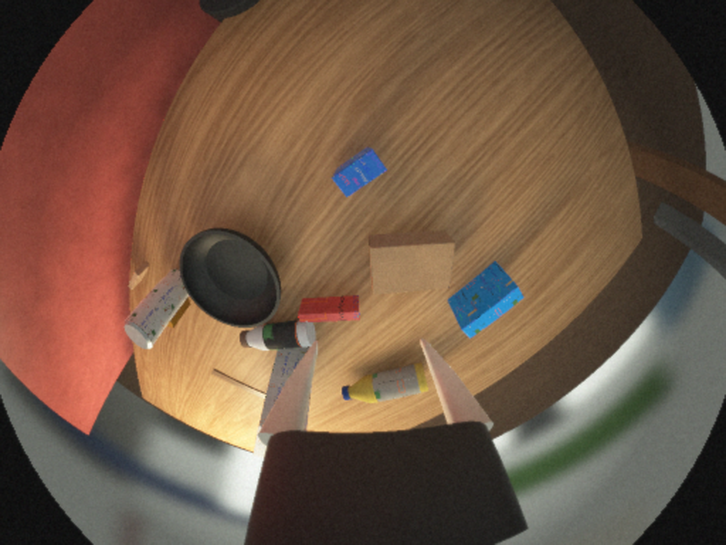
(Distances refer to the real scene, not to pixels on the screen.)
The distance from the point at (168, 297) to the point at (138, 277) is 10.4 cm.
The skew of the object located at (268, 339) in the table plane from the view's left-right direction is 11 degrees.
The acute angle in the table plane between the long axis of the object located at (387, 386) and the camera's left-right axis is 17 degrees.
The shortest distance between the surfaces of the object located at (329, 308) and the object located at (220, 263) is 2.8 cm.
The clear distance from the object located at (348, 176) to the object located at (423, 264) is 6.9 cm.
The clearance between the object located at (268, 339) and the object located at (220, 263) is 2.2 cm.
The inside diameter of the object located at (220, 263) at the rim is 14.6 cm.
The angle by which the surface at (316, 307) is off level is 88 degrees.
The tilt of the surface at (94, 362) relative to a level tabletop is 90 degrees.
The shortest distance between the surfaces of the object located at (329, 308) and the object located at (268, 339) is 1.3 cm.
